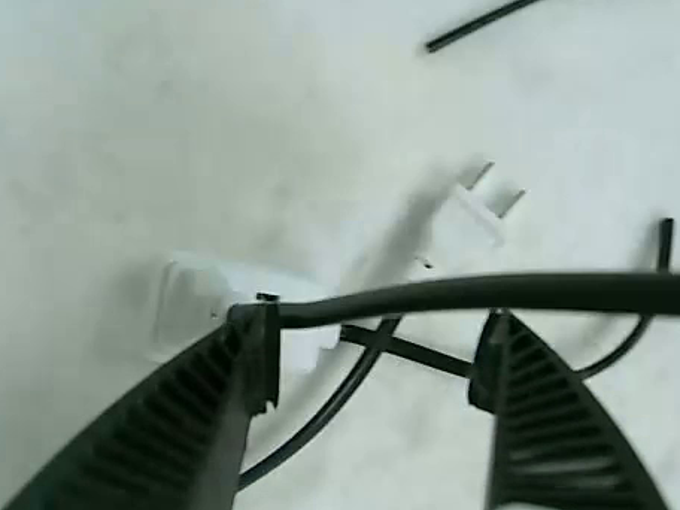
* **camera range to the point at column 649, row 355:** 7.8 inches
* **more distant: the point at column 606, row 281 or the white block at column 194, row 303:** The white block at column 194, row 303
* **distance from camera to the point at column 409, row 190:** 8.0 inches
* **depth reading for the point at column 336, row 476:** 7.8 inches
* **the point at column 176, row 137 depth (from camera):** 8.2 inches
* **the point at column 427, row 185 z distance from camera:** 8.0 inches
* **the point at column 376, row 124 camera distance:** 8.1 inches
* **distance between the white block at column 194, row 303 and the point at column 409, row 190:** 2.9 inches
